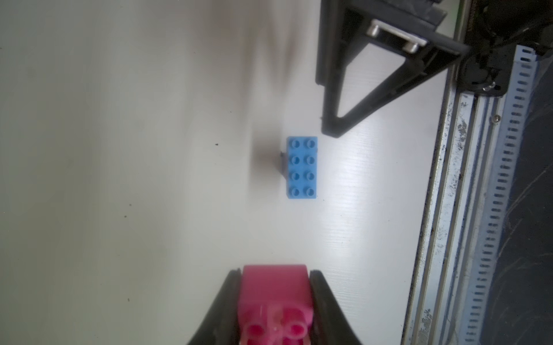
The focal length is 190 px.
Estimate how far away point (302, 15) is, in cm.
25.5
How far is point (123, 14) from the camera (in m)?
0.243
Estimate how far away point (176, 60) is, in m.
0.253
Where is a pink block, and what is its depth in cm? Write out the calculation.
Position in the image: (275, 302)
Endpoints: (238, 305), (312, 305)
Span in pixels = 312 - 238 = 74 px
Real span ~ 2.9 cm
Distance from the camera = focal length * real span / span in pixels = 190 * 2.9 / 74 = 7.4 cm
